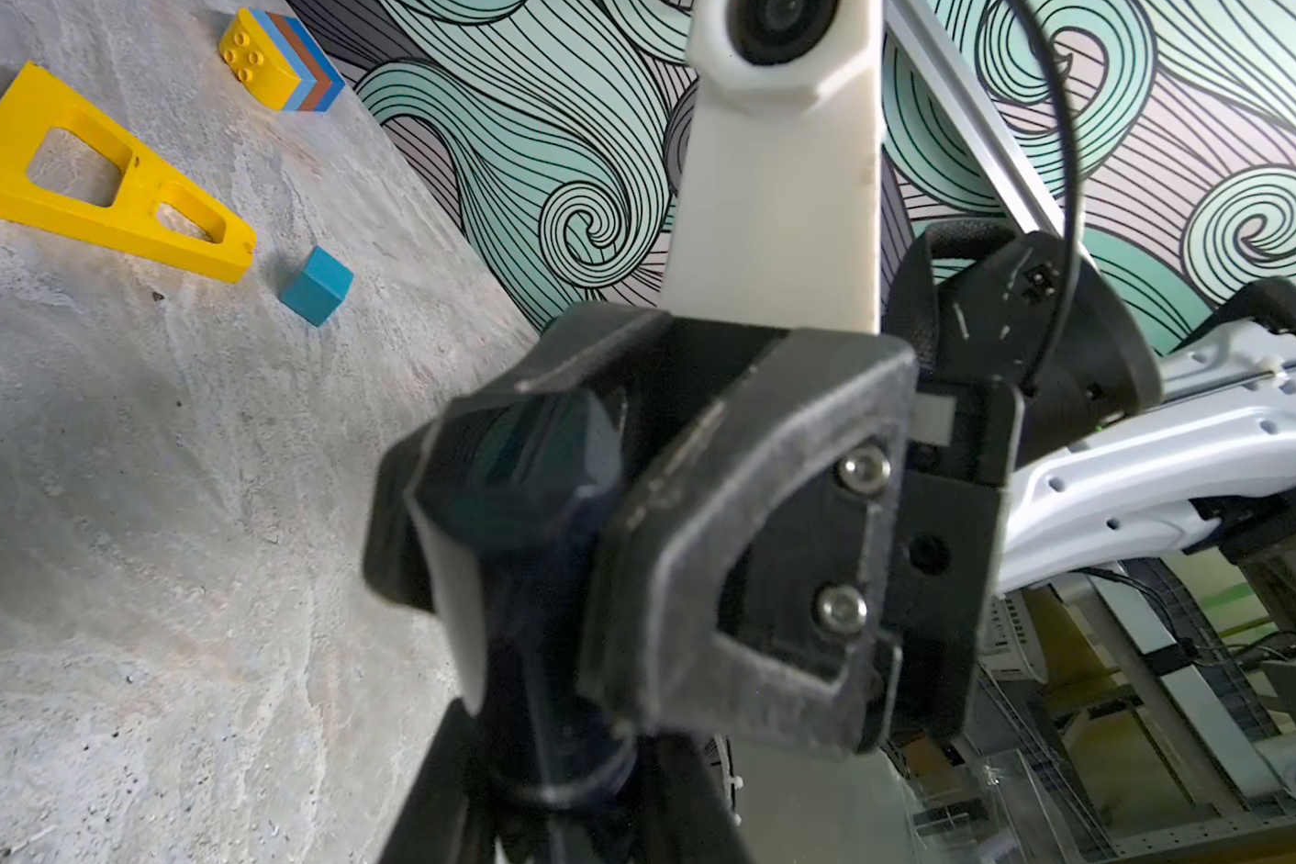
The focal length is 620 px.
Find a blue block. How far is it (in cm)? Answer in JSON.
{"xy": [318, 287], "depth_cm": 38.0}
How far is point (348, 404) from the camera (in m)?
0.383
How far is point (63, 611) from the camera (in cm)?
22.3
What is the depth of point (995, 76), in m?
0.529
